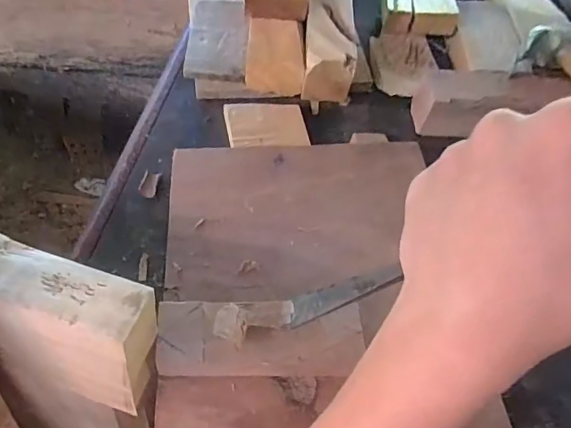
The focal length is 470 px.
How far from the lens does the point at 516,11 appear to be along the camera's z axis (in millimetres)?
539

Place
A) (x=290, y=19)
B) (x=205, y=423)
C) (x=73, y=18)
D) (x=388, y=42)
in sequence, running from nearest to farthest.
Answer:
(x=205, y=423) → (x=290, y=19) → (x=388, y=42) → (x=73, y=18)

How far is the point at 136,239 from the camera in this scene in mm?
376

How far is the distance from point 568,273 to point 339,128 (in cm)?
33.1

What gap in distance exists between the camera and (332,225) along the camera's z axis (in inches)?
14.93

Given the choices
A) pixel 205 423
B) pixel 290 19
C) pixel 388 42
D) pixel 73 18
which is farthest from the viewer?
pixel 73 18

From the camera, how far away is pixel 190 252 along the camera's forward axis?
0.350 m

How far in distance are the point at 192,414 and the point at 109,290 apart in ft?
0.346

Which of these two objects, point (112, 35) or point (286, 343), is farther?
point (112, 35)

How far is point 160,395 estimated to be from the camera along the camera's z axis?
0.945 feet

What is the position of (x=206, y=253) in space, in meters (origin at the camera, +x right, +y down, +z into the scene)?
(-0.062, 0.030, 0.353)

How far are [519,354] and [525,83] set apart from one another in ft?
1.255

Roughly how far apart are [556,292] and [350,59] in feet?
1.051

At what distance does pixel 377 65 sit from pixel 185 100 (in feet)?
0.637

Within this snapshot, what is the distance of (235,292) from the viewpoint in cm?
33.7

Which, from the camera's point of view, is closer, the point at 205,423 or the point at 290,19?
the point at 205,423

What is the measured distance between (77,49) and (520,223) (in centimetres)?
92.8

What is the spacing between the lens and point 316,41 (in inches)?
17.56

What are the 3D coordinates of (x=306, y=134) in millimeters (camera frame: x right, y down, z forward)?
(16, -69, 440)

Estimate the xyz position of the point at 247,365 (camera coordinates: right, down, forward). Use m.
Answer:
(-0.024, 0.094, 0.280)

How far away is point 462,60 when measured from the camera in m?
0.515

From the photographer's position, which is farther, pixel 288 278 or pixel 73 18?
pixel 73 18

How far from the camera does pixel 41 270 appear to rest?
0.790 feet
